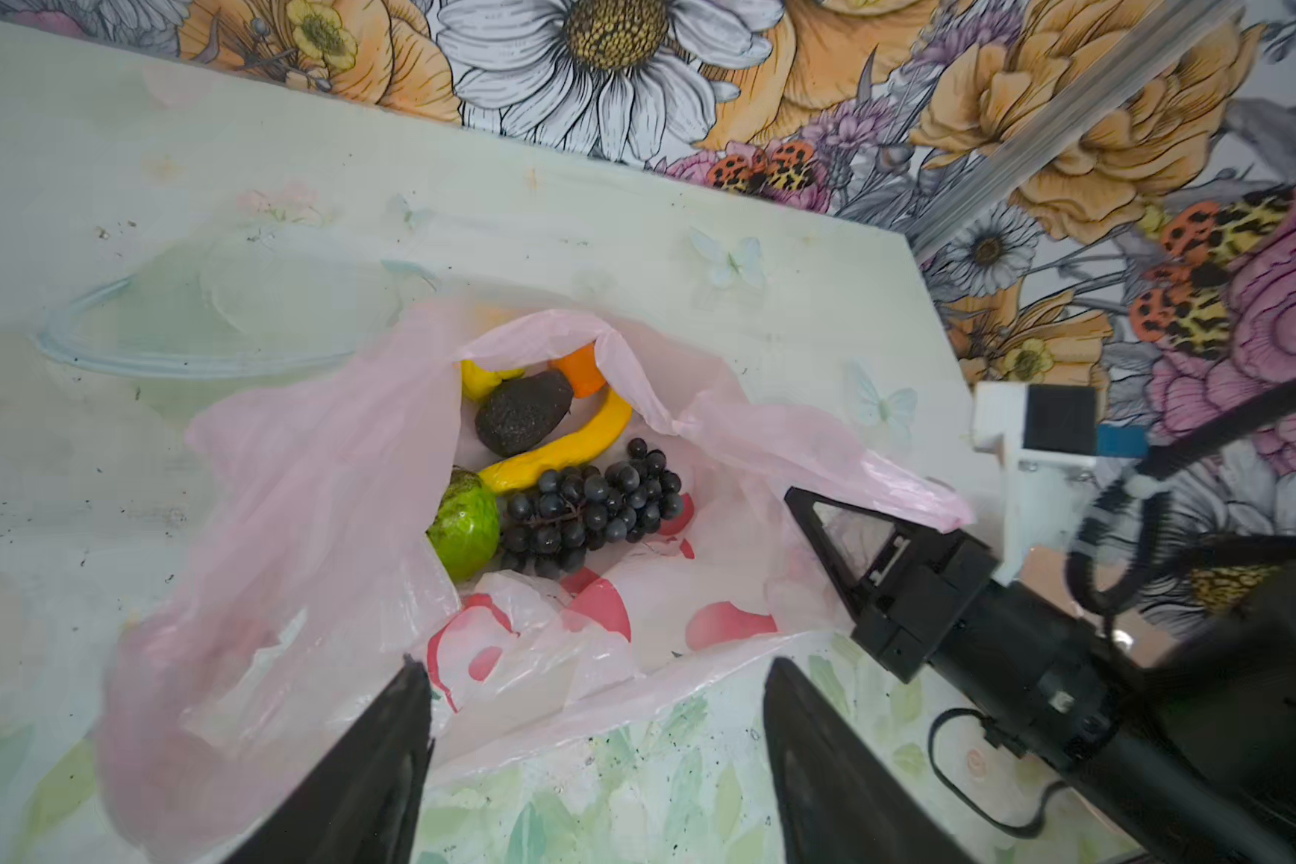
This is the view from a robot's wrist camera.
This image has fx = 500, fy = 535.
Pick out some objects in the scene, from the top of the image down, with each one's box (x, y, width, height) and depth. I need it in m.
dark avocado: [475, 370, 99, 87], 0.392 m
yellow banana: [479, 388, 154, 105], 0.403 m

